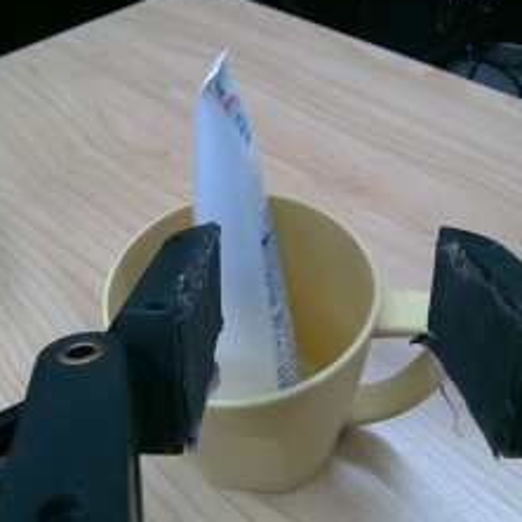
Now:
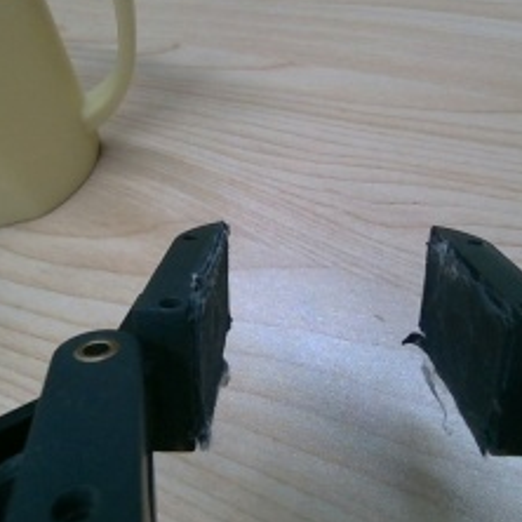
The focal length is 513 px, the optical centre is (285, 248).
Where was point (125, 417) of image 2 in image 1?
on the gripper
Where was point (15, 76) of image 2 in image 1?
[332, 425]
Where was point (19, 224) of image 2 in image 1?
[261, 492]
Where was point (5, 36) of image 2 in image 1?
[343, 405]
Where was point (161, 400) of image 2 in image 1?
on the gripper
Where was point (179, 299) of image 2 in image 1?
on the gripper
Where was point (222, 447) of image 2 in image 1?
out of view
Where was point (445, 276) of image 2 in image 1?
on the gripper
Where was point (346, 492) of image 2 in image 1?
out of view
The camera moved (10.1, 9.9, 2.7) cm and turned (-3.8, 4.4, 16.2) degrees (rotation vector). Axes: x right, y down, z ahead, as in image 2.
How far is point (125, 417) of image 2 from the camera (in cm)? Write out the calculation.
Same point in image 1: it moves with the camera, so can't triangulate
Estimated depth ≈ 5.8 cm
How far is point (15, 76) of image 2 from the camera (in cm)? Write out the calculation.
Same point in image 1: (332, 425)
Lens distortion: small
With the camera's turn undone = (332, 425) rotated by (3.8, -4.4, -16.2) degrees = (334, 373)
Shift in x = 334 − 15 = 319 px
Pixels from centre = 334 − 285 = 49 px
Depth = (focal length × move right − pixels from centre × move ahead) / shift = (513 × 10.1 − 49 × 2.7) / 319 = (5181.3 − 132.3) / 319 = 5049 / 319 = 15.8 cm
